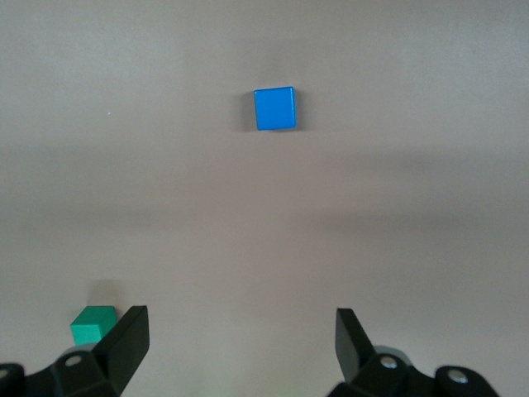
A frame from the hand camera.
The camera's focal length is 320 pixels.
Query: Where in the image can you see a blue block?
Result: x=273, y=108
